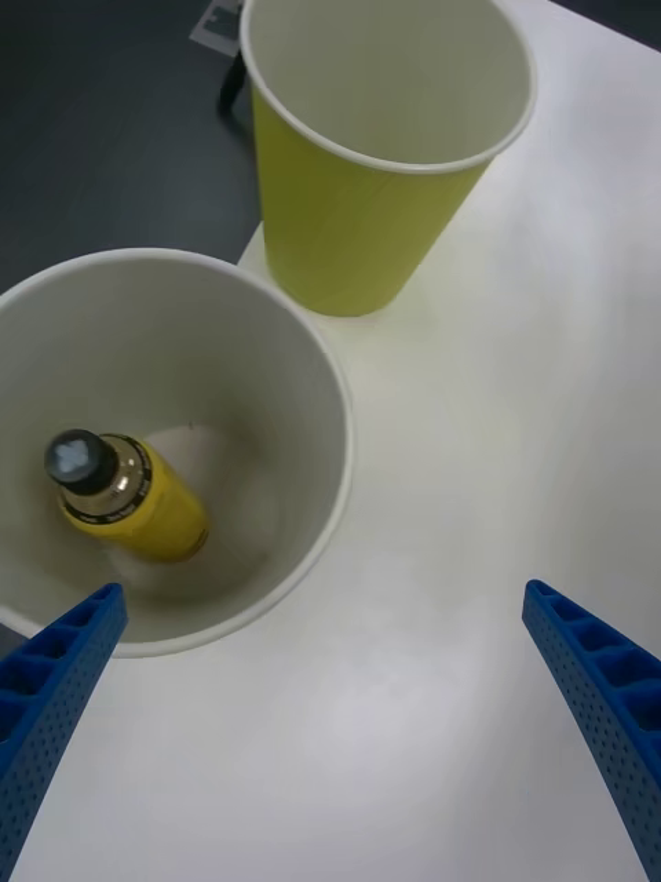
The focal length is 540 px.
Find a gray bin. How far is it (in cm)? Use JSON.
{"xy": [269, 381], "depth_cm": 37.4}
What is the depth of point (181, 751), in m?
0.426
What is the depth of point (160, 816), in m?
0.411
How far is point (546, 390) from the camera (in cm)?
57.4
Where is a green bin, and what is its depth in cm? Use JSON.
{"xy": [350, 233], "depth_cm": 41.7}
